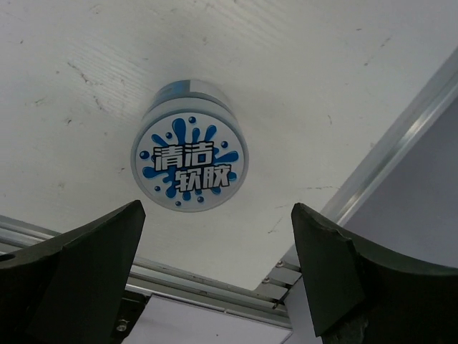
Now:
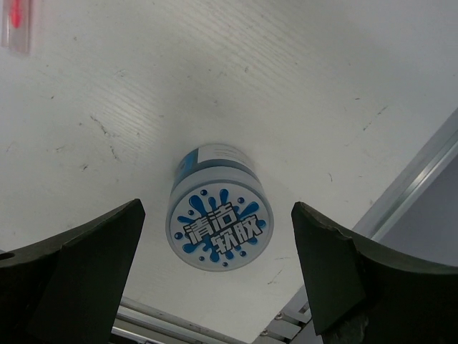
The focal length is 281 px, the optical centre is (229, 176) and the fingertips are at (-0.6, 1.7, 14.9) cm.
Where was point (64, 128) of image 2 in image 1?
[40, 78]
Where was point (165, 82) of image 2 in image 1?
[146, 18]
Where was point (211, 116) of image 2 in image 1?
[199, 56]
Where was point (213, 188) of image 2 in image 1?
[203, 120]
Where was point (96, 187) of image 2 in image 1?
[84, 142]
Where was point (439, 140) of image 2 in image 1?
[443, 76]
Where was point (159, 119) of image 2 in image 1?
[144, 62]
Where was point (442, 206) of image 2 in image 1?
[443, 146]
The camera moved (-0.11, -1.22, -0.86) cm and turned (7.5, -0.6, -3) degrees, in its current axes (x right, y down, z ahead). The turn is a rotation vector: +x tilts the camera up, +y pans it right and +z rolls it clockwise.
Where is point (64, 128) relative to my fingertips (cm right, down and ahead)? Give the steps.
In image 1: (40, 78)
Lens distortion: small
Corrected for the turn = (40, 78) rotated by (-7.5, 0.6, 3) degrees = (55, 109)
Parallax in y = 109 − 128 = -19 px
Pixels from centre = 109 − 176 = -67 px
Depth = (focal length × move down − pixels from centre × move ahead) ÷ parallax = (281 × (-1.22) − (-67) × (-0.86)) ÷ (-19) = (-342.82 − 57.62) ÷ (-19) = -400.44 ÷ (-19) = 21.1 cm
Right of the camera = (x − centre x) × depth ÷ focal length = (64 − 229) × 21.1 ÷ 281 = -12.4 cm
Down from the camera = (y − centre y) × depth ÷ focal length = (128 − 176) × 21.1 ÷ 281 = -3.6 cm
Offset = (right, down, depth) − fingertips = (-12.4, -3.6, 21.1) − (-0.6, 1.7, 14.9) = (-11.8, -5.3, 6.2) cm
Would closing now pinch that exact spot? no
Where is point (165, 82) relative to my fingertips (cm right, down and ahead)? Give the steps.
In image 1: (146, 18)
Lens distortion: small
Corrected for the turn = (146, 18) rotated by (-7.5, 0.6, 3) degrees = (161, 60)
Parallax in y = 60 − 82 = -22 px
Pixels from centre = 60 − 176 = -116 px
Depth = (focal length × move down − pixels from centre × move ahead) ÷ parallax = (281 × (-1.22) − (-116) × (-0.86)) ÷ (-22) = (-342.82 − 99.76) ÷ (-22) = -442.58 ÷ (-22) = 20.1 cm
Right of the camera = (x − centre x) × depth ÷ focal length = (165 − 229) × 20.1 ÷ 281 = -4.6 cm
Down from the camera = (y − centre y) × depth ÷ focal length = (82 − 176) × 20.1 ÷ 281 = -6.7 cm
Offset = (right, down, depth) − fingertips = (-4.6, -6.7, 20.1) − (-0.6, 1.7, 14.9) = (-4.0, -8.4, 5.2) cm
Would closing now pinch that exact spot? no
